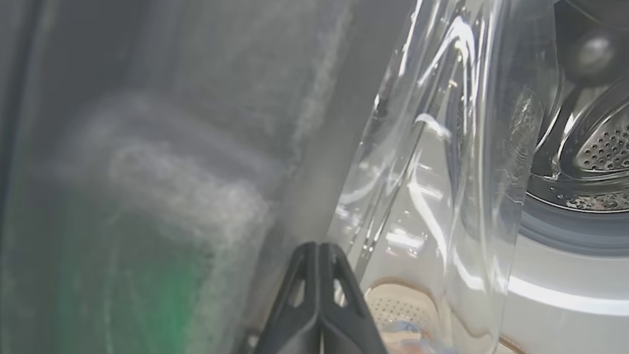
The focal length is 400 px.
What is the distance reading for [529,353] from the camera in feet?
1.85

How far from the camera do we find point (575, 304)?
509 millimetres

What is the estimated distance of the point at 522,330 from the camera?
55.2cm

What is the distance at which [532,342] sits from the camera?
1.813 ft

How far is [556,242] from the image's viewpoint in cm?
50.1

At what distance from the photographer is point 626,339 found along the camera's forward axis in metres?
0.49

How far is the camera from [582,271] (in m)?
0.50

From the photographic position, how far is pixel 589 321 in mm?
501
